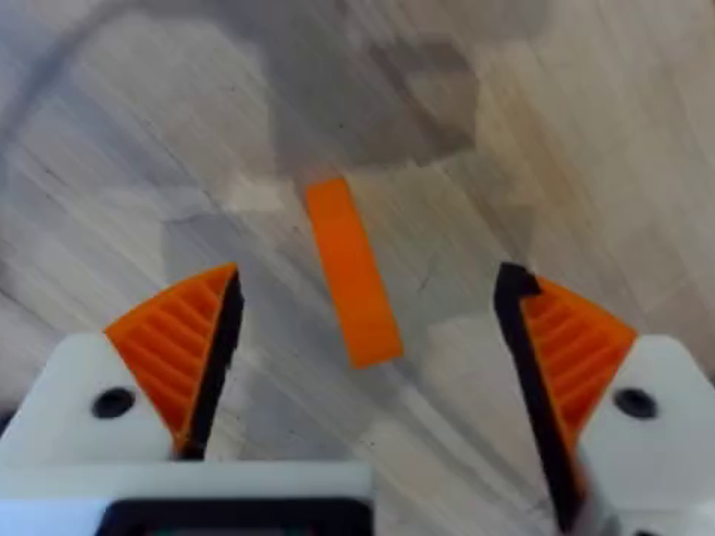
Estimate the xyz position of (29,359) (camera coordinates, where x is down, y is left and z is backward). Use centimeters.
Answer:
(4.6, 16.3, -27.3)

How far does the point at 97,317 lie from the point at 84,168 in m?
0.08

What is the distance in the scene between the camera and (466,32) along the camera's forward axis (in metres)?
0.23

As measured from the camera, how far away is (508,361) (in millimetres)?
324

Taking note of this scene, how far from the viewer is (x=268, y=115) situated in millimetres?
236

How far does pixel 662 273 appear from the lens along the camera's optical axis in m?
0.31

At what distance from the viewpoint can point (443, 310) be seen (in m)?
0.30

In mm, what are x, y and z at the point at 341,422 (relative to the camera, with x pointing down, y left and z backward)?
(92, 9, -327)

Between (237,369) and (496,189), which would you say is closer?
(496,189)

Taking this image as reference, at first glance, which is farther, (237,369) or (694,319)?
(694,319)

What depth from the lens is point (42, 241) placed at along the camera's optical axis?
24.6 centimetres

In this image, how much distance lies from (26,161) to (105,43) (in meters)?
0.06

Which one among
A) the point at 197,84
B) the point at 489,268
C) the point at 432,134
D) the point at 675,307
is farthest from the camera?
the point at 675,307

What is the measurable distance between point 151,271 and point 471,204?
0.522 feet

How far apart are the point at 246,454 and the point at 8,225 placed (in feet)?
0.59

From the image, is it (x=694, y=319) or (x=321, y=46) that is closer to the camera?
(x=321, y=46)

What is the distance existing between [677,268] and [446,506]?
21.7 cm

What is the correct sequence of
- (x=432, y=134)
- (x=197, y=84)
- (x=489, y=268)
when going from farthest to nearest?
(x=489, y=268) > (x=432, y=134) > (x=197, y=84)

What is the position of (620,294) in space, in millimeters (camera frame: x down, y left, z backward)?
(15, -152, -314)

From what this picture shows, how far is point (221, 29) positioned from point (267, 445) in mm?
230

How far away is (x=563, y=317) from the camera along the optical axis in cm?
17.1

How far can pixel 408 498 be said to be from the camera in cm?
37.0

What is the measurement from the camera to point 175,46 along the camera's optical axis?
218 mm
